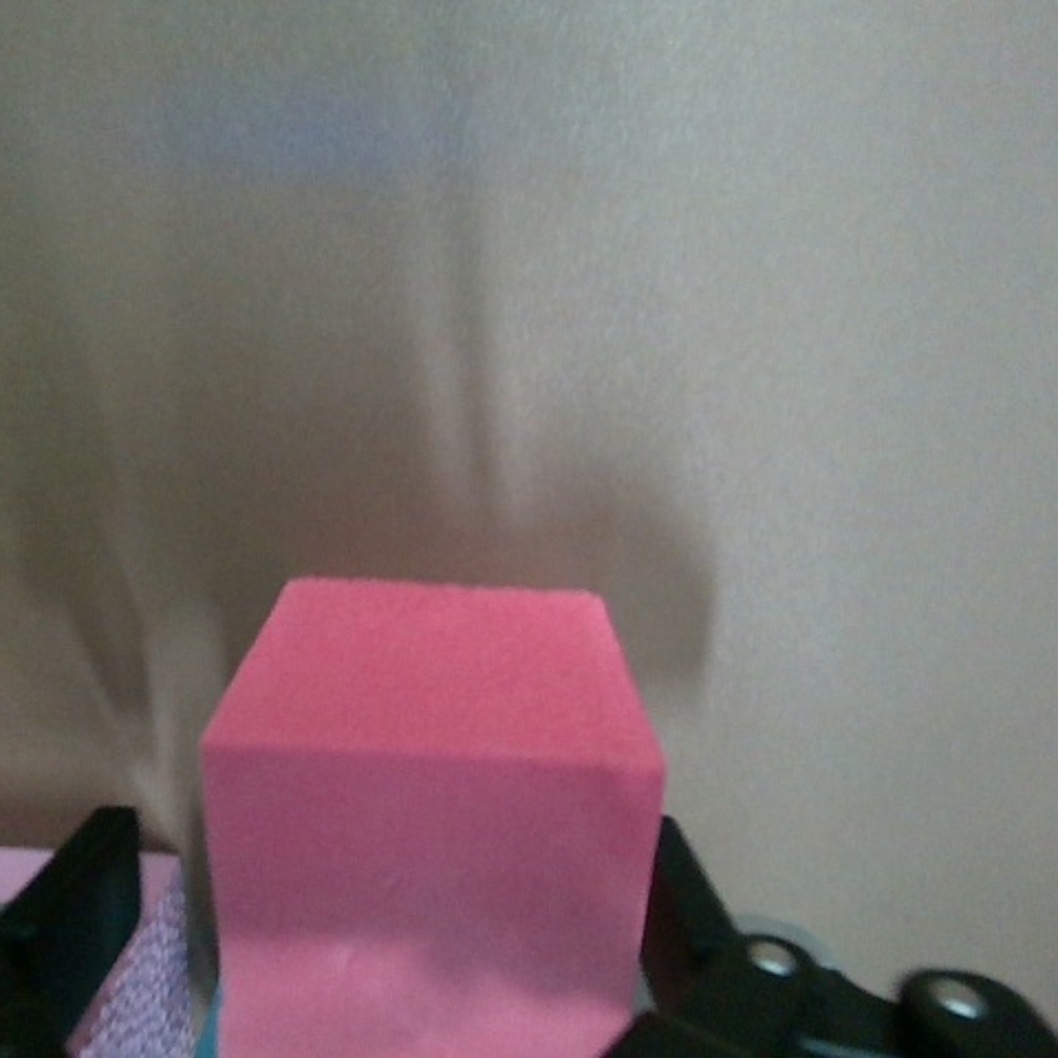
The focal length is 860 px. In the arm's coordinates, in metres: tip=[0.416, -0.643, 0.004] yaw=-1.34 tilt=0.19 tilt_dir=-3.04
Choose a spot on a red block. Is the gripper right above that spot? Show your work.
Red block: pixel (428, 816)
Where the gripper would land: (392, 822)
Error right in the picture ≈ 0.011 m
Error up in the picture ≈ 0.041 m
Picture right, in the arm's axes = (cos(yaw), sin(yaw)) = (cos(-1.34), sin(-1.34)) = (0.229, -0.973)
Picture up, in the arm's axes = (-sin(yaw), cos(yaw)) = (0.973, 0.229)
Move = error right * picture right + error up * picture up = 0.011 * (0.229, -0.973) + 0.041 * (0.973, 0.229) = (0.042, -0.001) m
New position = tip + move = (0.416, -0.643) + (0.042, -0.001) = (0.458, -0.644) m
Length of the move = sqrt(0.042^2 + (-0.001)^2) = 0.042 m
Lined up (within 0.02 m)? 0.042 >= 0.02, so no
